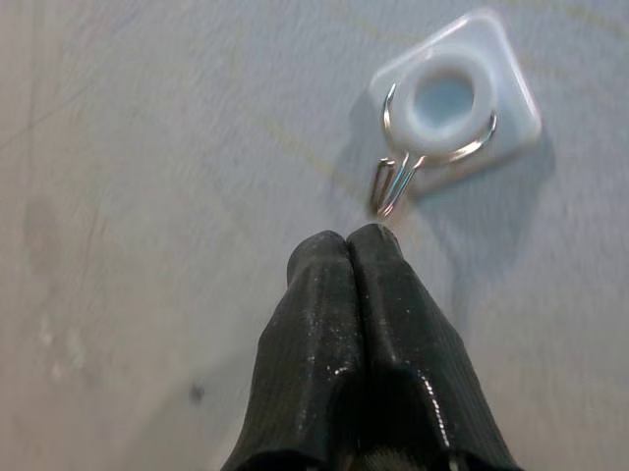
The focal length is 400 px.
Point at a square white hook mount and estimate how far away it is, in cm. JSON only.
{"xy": [455, 107], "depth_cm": 11.2}
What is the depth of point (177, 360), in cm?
18.9
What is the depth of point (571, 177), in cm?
10.3
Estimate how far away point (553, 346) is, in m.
0.11
